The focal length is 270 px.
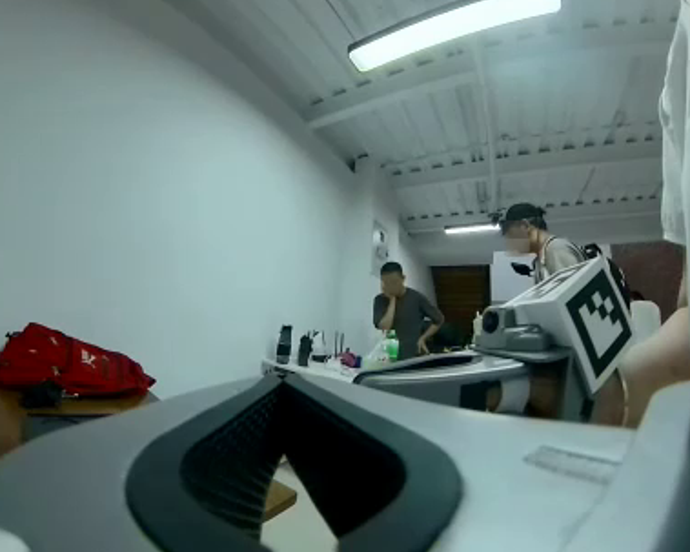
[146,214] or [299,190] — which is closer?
[146,214]

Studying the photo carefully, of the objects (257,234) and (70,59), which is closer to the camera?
(70,59)

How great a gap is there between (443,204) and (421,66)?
8.664 feet

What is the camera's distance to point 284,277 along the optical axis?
1.922 metres

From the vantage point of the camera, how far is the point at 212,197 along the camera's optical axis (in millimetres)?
1334

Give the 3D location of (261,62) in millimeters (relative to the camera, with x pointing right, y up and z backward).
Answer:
(-555, 1636, -1674)

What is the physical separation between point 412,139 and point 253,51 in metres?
1.758

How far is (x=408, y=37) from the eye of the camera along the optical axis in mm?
1131

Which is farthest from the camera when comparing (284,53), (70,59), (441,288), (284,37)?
(441,288)

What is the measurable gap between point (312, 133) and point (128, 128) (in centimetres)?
170.9

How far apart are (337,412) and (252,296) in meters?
1.639

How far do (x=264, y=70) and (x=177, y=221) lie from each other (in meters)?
1.478

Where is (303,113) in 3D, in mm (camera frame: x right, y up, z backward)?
(-314, 1439, -2183)

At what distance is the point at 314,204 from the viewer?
7.473 ft

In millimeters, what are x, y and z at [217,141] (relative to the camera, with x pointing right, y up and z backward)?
(-708, 787, -1349)

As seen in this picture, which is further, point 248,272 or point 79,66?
point 248,272

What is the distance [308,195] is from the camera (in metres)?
2.202

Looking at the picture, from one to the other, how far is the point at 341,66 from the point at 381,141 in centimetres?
103.2

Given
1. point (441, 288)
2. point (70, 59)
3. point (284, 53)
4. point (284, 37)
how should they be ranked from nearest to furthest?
1. point (70, 59)
2. point (284, 37)
3. point (284, 53)
4. point (441, 288)

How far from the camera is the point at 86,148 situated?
2.359 feet

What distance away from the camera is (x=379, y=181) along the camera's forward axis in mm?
3108

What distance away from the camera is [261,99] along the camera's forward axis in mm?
1688

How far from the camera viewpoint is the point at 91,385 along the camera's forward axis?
55.6cm
